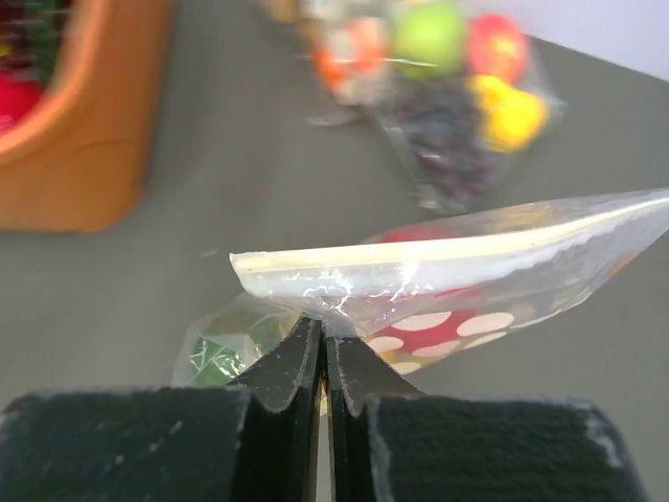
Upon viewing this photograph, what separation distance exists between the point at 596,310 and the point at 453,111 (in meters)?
0.244

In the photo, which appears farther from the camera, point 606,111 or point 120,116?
point 606,111

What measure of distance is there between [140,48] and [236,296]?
9.22 inches

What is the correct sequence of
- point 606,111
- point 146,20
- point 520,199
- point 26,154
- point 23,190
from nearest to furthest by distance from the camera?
point 26,154, point 23,190, point 146,20, point 520,199, point 606,111

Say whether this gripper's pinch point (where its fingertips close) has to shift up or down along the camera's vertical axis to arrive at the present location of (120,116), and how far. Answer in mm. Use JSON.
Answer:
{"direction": "up", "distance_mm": 129}

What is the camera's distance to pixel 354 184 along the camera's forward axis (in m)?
0.428

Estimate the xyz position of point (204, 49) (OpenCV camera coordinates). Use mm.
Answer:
(-149, -235, 465)

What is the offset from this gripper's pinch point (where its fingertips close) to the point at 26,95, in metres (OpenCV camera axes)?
(-0.196, -0.123, 0.113)

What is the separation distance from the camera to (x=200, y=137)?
16.99 inches

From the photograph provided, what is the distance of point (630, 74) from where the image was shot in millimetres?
506

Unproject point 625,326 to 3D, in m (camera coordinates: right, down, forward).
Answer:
(0.291, 0.072, 0.405)

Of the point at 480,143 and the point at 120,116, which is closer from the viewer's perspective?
the point at 120,116

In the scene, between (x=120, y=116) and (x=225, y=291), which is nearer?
(x=120, y=116)

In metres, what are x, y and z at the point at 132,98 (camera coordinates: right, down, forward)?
(-0.171, -0.131, 0.342)

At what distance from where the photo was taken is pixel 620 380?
0.387 meters

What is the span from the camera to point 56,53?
31.0 centimetres

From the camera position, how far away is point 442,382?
37.3 cm

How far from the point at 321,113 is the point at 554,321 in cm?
32.3

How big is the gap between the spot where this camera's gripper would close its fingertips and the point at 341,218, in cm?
27.3

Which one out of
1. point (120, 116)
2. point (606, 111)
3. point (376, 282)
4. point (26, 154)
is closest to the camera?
point (376, 282)

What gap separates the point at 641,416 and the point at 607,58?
0.423 meters

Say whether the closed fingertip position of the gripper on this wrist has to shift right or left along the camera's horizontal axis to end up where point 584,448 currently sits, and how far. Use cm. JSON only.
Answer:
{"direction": "right", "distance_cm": 2.3}

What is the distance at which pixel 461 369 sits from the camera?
379 mm

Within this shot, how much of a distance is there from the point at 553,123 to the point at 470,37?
15.4 cm

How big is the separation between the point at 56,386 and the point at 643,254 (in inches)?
22.98

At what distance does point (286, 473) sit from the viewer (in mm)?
55

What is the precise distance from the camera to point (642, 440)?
1.219 ft
